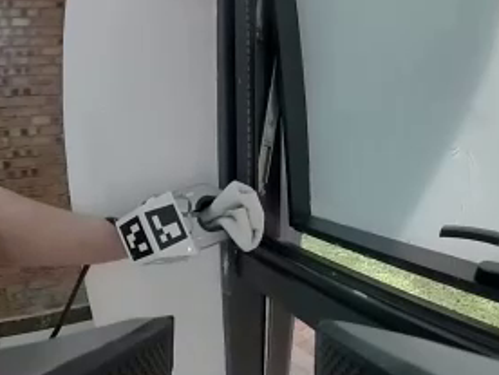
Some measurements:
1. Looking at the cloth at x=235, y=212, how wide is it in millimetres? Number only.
87
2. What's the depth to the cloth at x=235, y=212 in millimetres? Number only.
400
